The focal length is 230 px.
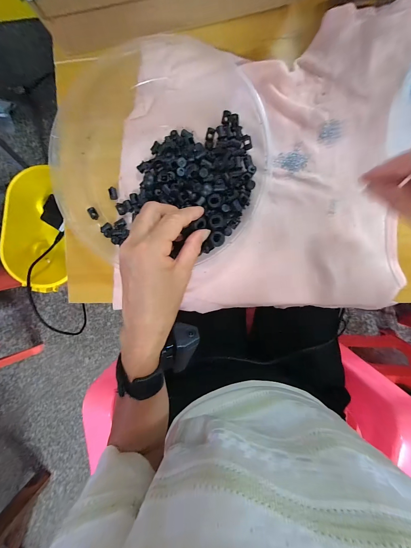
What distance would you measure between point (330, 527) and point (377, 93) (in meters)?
0.396

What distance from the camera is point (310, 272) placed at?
10.51 inches

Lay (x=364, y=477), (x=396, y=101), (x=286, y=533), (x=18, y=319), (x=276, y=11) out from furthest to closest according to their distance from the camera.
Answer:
(x=18, y=319), (x=276, y=11), (x=396, y=101), (x=364, y=477), (x=286, y=533)

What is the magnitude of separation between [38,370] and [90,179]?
90.9cm

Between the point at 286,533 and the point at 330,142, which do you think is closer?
the point at 286,533

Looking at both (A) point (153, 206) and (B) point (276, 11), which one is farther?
(B) point (276, 11)

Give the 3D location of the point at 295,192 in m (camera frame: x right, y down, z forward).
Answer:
(0.103, -0.094, 0.263)

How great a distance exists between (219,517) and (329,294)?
0.227m

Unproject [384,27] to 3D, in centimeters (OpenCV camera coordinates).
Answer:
(18.9, -26.1, 24.2)

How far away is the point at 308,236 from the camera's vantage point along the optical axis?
0.868 ft

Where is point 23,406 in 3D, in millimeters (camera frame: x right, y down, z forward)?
(-710, 518, 892)

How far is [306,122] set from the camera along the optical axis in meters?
0.256

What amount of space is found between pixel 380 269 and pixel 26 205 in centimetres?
63.6

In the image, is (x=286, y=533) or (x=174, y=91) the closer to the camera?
(x=286, y=533)

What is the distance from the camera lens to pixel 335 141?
25.5 cm

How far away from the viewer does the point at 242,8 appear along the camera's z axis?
0.885 feet

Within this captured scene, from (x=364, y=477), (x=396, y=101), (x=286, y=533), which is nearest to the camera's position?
(x=286, y=533)

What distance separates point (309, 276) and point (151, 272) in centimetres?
18.3

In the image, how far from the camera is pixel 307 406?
0.962 ft

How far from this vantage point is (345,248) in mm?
262

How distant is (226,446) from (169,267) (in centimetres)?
17.8

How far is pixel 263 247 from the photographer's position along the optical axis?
0.273 metres

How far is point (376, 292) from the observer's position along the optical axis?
26.1 cm
